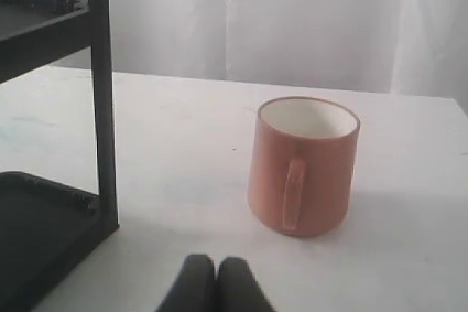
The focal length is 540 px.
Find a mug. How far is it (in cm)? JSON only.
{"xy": [286, 175], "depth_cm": 40.8}
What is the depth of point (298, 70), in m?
0.818
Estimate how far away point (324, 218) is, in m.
0.433
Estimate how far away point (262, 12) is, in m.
0.781
